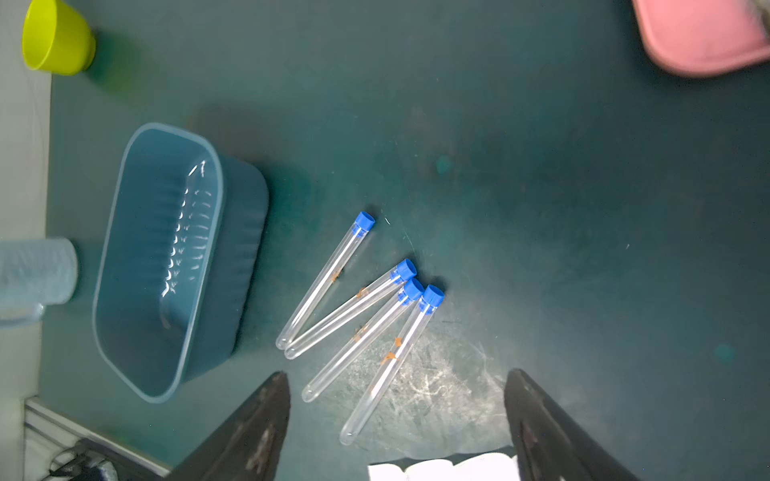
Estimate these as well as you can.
In the left-right direction, the tubes at column 362, row 337 is displaced from the claw by 30 mm left.
The approach-axis offset between the TCP and the tubes at column 362, row 337 is 122 mm.
